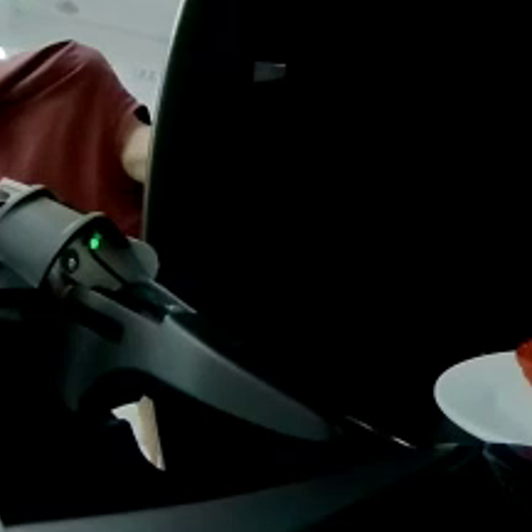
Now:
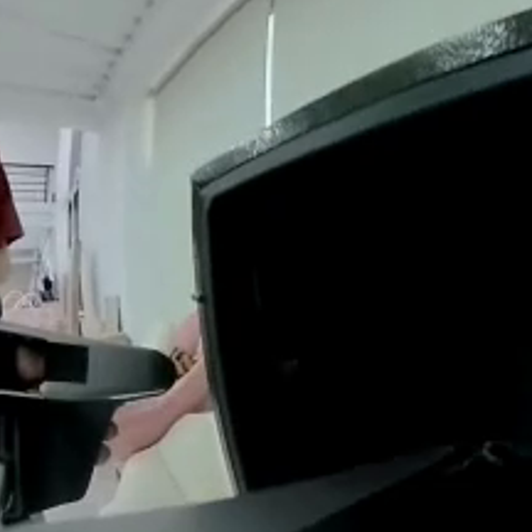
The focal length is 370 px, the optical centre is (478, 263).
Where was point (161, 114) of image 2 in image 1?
hidden
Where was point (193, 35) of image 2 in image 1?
out of view
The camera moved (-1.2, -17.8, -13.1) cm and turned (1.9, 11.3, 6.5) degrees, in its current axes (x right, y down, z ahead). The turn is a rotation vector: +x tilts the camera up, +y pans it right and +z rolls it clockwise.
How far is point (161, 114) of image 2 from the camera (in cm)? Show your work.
In image 1: hidden, so can't triangulate
Estimated depth ~ 206.1 cm
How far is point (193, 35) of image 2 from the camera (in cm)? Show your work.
In image 1: out of view, so can't triangulate
Estimated depth ~ 177.8 cm
